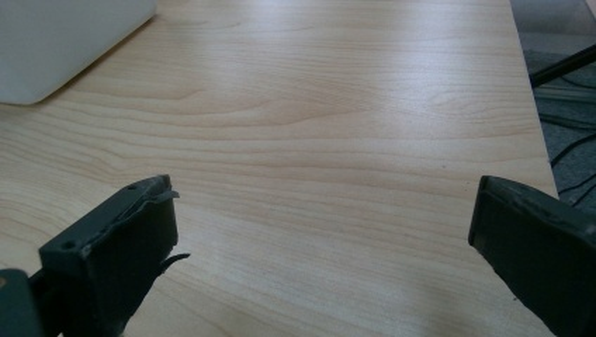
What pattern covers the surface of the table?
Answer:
The table has a light wood grain pattern with streaky, wavy lines.
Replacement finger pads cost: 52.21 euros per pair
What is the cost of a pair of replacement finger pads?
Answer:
A pair of replacement finger pads costs 52.21 euros.
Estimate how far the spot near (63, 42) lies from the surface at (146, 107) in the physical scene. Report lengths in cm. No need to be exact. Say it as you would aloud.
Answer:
Eight centimetres.
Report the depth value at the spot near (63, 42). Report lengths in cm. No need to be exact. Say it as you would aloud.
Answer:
Twenty-one centimetres.
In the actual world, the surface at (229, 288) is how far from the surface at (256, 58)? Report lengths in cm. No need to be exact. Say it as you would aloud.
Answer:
Seventeen centimetres.
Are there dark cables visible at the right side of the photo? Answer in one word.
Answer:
Yes
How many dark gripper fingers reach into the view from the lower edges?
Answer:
Two dark gripper fingers reach into the view.
